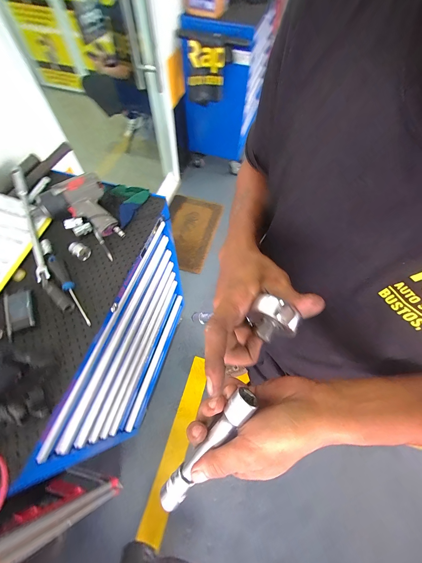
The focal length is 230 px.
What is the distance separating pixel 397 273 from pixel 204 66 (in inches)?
68.49

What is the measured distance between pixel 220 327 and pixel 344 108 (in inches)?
8.07

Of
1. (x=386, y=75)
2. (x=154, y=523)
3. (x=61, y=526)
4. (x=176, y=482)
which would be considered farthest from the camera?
(x=154, y=523)

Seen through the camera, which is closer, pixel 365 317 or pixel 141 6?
pixel 365 317

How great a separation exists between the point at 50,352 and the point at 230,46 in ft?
5.84

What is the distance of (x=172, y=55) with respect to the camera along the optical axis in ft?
4.38

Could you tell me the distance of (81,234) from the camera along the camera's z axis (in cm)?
57.3

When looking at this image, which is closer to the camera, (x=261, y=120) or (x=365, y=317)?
(x=365, y=317)

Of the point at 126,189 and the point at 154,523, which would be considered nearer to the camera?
the point at 126,189

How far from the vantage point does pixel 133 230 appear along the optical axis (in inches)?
23.77

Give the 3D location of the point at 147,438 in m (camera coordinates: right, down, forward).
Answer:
(-0.333, 0.823, 1.211)

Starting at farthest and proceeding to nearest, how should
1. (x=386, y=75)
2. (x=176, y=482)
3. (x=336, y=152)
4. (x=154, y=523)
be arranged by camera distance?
(x=154, y=523) → (x=176, y=482) → (x=336, y=152) → (x=386, y=75)

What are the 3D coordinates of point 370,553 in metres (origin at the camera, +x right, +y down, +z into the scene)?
(0.744, 1.272, 1.080)

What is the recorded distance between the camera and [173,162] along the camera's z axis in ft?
6.09

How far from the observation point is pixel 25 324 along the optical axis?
457mm

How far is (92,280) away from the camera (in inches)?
21.07

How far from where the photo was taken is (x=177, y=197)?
2058mm

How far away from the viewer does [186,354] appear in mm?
1362

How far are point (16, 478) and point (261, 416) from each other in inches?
17.28

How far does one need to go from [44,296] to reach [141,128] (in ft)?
6.65

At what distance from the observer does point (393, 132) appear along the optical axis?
157 mm

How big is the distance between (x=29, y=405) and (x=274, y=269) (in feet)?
1.46

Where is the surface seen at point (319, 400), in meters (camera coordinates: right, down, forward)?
(0.101, 0.110, 0.213)
